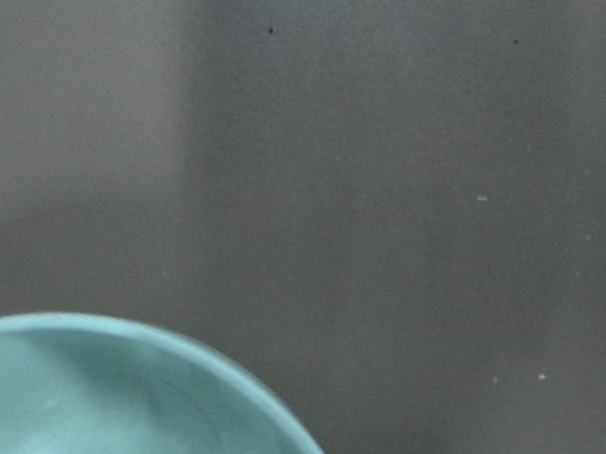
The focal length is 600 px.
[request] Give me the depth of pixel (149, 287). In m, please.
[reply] Somewhere near 0.174 meters.
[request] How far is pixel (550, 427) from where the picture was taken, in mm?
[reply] Maybe 174 millimeters.
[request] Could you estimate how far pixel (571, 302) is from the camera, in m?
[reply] I'd say 0.173 meters.
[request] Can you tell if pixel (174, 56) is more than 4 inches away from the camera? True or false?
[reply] True.
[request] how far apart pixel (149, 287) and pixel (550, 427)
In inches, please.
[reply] My estimate is 4.7 inches.
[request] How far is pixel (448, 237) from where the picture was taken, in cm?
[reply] Somewhere near 17.3 centimeters.
